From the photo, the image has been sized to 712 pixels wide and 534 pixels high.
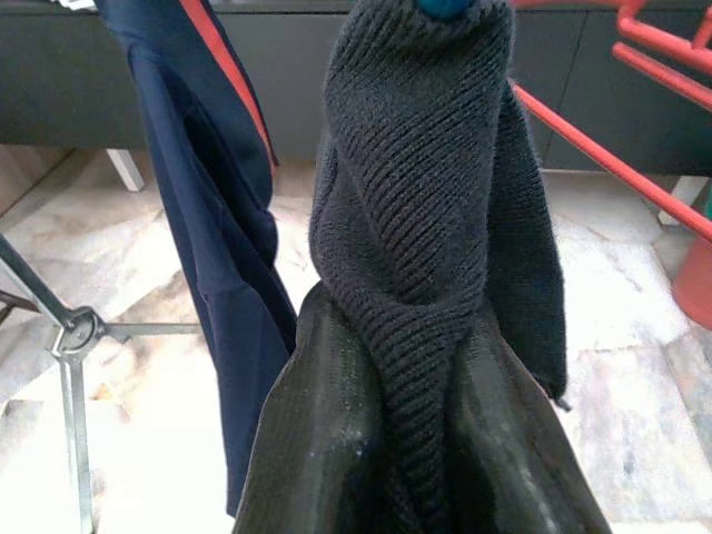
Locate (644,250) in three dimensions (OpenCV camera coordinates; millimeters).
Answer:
(704, -42, 1103)

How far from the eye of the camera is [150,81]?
0.795 ft

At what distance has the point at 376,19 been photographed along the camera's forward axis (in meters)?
0.061

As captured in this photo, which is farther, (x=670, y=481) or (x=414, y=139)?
(x=670, y=481)

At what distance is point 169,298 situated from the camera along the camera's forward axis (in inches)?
42.51

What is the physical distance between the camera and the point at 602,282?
1.042 meters

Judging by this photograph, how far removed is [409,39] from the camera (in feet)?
0.201

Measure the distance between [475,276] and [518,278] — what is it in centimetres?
4.2

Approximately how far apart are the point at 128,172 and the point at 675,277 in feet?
4.844

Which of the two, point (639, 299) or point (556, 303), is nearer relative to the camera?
point (556, 303)

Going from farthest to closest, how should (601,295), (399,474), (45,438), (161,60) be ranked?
(601,295) → (45,438) → (161,60) → (399,474)

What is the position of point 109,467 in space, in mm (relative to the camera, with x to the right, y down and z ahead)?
(-456, 364, 812)

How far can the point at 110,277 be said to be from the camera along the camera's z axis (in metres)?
1.147

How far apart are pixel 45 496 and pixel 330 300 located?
98.2cm

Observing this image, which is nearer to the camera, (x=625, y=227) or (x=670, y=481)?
(x=670, y=481)

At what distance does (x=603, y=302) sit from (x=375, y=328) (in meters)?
1.088

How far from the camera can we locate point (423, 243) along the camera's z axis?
64mm

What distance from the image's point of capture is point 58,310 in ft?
2.284

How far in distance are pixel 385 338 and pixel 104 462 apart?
3.145ft

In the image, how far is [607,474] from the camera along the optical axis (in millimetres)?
754

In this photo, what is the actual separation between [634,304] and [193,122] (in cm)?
103.3

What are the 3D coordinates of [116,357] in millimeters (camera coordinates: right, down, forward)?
(-533, 197, 976)

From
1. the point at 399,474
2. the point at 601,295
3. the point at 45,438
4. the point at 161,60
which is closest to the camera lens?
the point at 399,474
